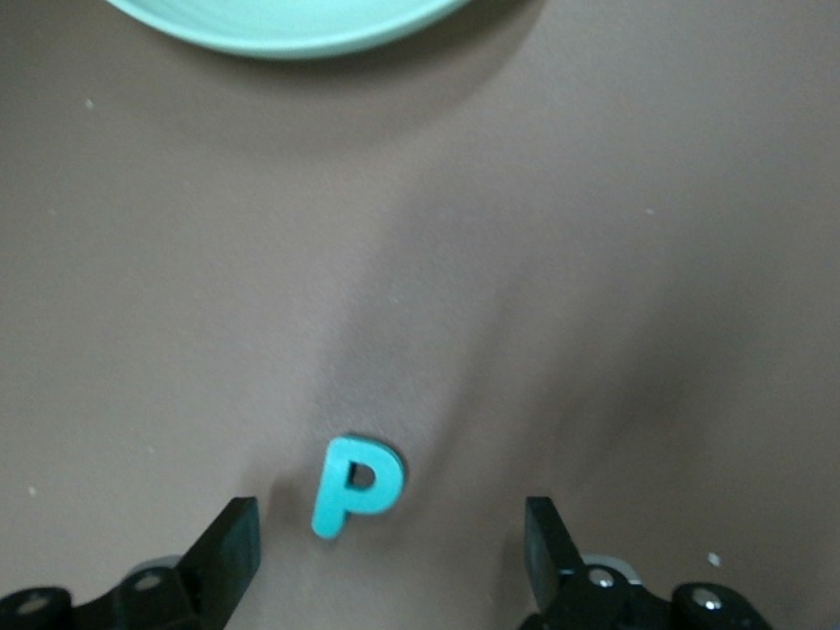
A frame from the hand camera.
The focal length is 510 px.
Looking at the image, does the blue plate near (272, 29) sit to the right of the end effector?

nope

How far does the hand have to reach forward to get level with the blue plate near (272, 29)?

Around 24 millimetres forward.

